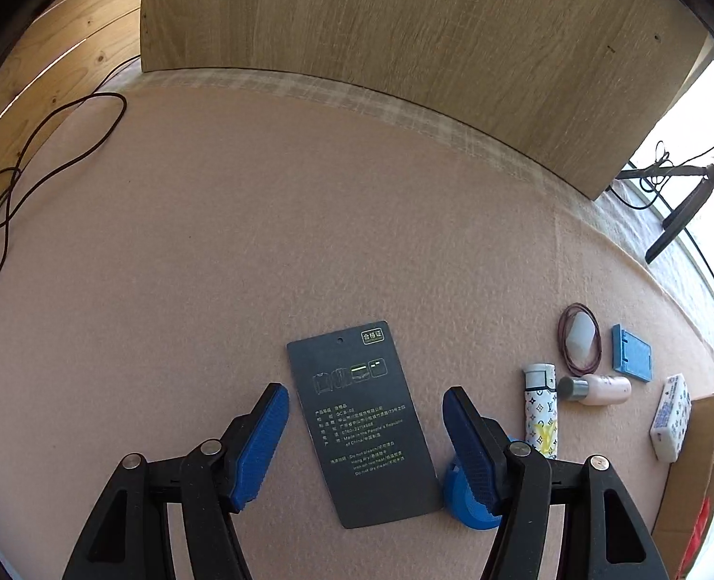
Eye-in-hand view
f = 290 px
How far from the camera would you say the dark card at [362, 425] is? No need to be exact. About 12 centimeters
Distance of the surface at [269, 409] from camera < 20 centimeters? Yes or no? Yes
how far away is the surface at [619, 321] from the camera in this shot
No need to be exact. About 17 centimeters
